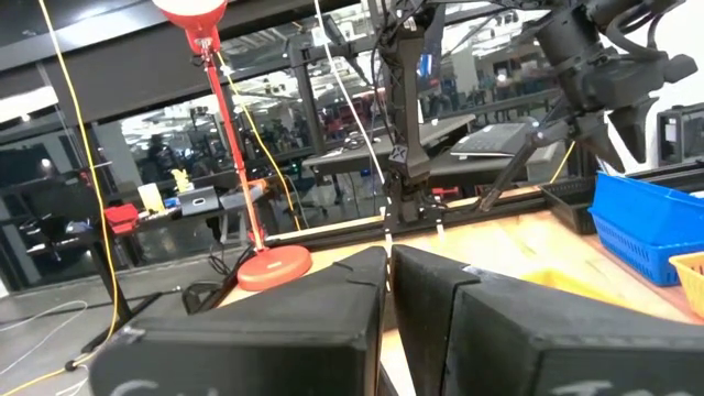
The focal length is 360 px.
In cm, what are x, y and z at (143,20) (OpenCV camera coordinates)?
(-160.5, -137.1, 266.9)

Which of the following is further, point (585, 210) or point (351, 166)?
point (351, 166)

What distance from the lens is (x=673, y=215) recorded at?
0.40 m

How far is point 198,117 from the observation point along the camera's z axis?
117.92 inches

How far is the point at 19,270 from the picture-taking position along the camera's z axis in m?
3.30

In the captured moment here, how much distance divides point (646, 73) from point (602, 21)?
77 millimetres

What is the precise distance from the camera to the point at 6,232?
3262 mm

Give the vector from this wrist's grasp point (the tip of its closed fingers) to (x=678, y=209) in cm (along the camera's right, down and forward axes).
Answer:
(35.4, -1.0, 28.7)

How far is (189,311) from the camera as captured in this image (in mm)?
611

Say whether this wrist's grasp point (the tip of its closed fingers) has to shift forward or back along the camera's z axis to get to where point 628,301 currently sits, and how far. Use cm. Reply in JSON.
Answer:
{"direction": "forward", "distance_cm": 29.1}

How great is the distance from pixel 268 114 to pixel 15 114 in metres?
2.07

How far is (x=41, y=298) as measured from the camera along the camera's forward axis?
319.5 cm

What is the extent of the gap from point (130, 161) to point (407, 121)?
3.11 m

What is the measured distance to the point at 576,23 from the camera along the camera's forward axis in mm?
421

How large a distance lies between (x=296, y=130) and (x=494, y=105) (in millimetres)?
1720

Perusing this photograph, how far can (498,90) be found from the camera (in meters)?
2.92

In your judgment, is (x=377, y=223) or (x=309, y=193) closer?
(x=377, y=223)

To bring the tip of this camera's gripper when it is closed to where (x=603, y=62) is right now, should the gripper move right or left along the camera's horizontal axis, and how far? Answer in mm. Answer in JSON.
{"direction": "right", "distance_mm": 285}

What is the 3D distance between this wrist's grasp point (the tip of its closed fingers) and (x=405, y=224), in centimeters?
63.3

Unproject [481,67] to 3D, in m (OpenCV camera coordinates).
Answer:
(1.033, -1.093, 2.899)

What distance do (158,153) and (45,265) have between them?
1.57 meters

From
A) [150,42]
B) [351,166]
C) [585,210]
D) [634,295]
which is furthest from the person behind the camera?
[150,42]

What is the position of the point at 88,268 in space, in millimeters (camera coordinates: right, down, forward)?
(-2464, 627, 3254)

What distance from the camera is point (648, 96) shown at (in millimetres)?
399

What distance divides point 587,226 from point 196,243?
3.33 m

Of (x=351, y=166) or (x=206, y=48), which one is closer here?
(x=206, y=48)

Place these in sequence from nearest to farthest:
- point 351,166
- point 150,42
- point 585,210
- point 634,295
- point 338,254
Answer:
point 634,295 < point 585,210 < point 338,254 < point 351,166 < point 150,42
